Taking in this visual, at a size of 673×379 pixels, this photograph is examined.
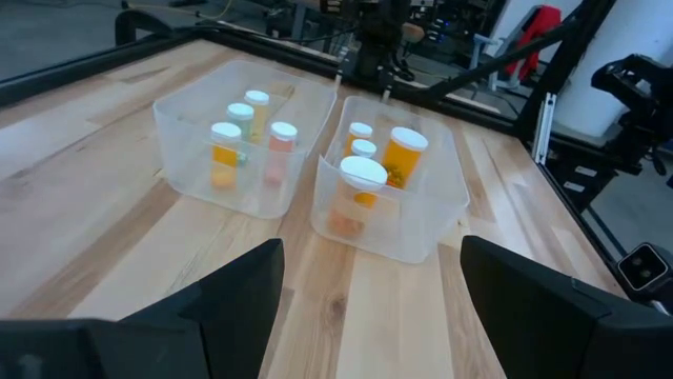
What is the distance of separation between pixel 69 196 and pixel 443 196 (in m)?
0.354

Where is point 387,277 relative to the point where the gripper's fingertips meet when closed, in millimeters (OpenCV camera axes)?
(34, 58, 203)

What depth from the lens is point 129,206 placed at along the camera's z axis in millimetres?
298

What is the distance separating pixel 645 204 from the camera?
2.856 meters

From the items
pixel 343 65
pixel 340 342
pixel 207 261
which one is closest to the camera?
pixel 340 342

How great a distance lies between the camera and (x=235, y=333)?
7.1cm

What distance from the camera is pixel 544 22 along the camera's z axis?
2478mm

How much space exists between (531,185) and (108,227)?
0.581m

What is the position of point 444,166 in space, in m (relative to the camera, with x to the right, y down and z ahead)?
(0.122, -0.031, 0.399)

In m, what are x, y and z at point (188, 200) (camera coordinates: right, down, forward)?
(-0.144, 0.007, 0.323)

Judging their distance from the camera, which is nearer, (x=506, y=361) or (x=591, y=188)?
(x=506, y=361)

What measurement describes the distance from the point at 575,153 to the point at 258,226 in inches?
29.02

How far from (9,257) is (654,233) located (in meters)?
3.371

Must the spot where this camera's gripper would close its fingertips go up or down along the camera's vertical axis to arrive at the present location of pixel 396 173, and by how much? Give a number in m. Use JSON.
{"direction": "up", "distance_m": 0.043}

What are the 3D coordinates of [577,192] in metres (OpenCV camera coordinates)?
(0.551, -0.002, 0.781)

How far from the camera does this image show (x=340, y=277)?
298mm

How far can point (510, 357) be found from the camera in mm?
80

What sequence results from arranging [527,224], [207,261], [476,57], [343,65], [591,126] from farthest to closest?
[591,126]
[476,57]
[343,65]
[527,224]
[207,261]

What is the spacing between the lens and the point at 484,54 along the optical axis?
9.979ft

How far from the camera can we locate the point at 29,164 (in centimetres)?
30.6

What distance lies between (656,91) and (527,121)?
0.726 feet

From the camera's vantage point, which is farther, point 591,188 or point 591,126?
point 591,126

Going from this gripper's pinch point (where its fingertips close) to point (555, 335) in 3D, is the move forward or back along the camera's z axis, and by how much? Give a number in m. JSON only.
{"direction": "back", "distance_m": 0.045}

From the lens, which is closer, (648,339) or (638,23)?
(648,339)

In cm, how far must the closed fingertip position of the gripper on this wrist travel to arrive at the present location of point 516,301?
4.5

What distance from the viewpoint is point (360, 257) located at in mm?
323

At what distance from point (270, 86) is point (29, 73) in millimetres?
316
